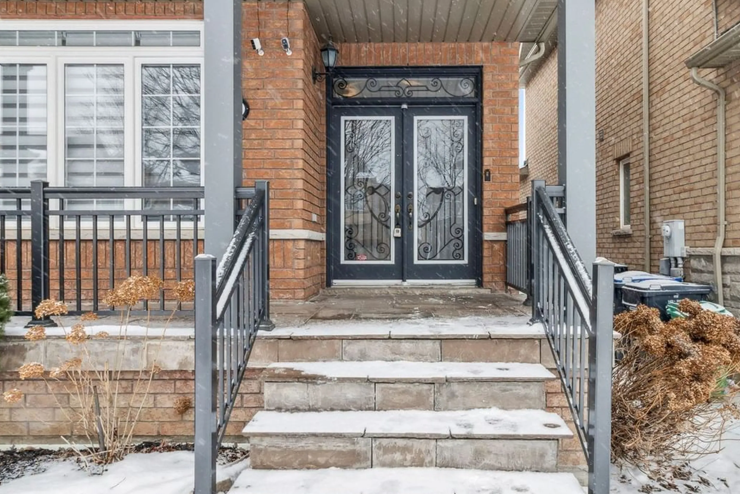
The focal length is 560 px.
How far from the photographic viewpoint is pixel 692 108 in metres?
5.63

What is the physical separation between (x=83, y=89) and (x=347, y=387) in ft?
12.8

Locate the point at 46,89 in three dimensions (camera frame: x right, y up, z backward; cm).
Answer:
(-284, 139, -509)

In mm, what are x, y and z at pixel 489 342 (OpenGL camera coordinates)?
(668, -529, -3069)

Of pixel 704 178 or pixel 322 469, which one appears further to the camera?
pixel 704 178

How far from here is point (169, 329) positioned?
3.39m

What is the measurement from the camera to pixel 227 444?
339 cm

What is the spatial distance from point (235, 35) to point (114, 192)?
1219 mm

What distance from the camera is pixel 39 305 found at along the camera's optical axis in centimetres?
322

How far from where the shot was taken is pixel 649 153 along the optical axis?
6673mm

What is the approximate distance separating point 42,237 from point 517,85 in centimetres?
445

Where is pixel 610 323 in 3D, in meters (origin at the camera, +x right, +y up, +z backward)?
(1.06, -0.34, -2.41)

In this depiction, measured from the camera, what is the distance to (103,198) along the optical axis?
509 cm

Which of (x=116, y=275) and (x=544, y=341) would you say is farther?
(x=116, y=275)

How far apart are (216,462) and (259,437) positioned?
415 mm

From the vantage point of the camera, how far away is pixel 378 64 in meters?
5.82

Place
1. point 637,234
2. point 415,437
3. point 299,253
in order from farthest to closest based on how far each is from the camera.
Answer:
point 637,234, point 299,253, point 415,437

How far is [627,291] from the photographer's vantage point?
4.93 meters

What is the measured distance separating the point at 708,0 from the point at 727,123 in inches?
50.4

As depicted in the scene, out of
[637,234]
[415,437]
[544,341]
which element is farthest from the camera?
[637,234]

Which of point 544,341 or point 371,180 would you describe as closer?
point 544,341

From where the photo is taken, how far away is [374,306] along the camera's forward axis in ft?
14.3

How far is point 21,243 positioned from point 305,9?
2.94m
